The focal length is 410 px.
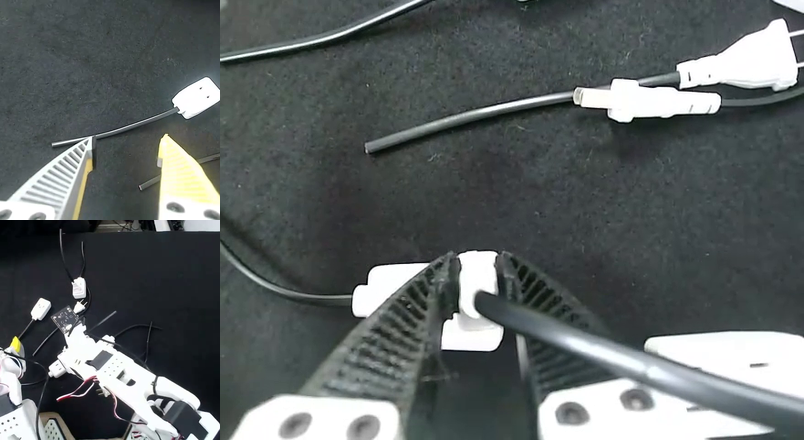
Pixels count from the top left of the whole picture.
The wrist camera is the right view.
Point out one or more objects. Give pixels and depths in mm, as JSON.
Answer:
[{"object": "white plug", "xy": [394, 276], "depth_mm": 140}, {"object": "stub plug", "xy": [650, 100], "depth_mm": 151}]

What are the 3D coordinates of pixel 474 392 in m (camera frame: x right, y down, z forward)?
(-0.012, 0.067, 0.158)

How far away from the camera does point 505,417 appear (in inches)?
6.11

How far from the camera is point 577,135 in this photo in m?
0.167

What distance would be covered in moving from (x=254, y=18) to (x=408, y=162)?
10.4 cm

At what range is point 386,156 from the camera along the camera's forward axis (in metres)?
0.175

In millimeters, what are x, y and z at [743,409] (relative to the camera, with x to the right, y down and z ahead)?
(42, 35, 74)

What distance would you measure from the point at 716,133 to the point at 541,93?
0.230ft

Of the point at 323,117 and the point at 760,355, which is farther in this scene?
the point at 323,117

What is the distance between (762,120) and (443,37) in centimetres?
13.3

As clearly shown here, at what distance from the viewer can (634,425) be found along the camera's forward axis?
0.073 metres

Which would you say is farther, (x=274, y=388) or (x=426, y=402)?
(x=274, y=388)

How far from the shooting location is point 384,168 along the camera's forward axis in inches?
6.86

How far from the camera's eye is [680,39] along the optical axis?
0.548 ft

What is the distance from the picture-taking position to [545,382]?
0.278 ft

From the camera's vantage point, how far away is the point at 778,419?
0.073 m

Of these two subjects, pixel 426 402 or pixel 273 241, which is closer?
pixel 426 402

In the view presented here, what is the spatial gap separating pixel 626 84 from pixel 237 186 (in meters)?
0.167
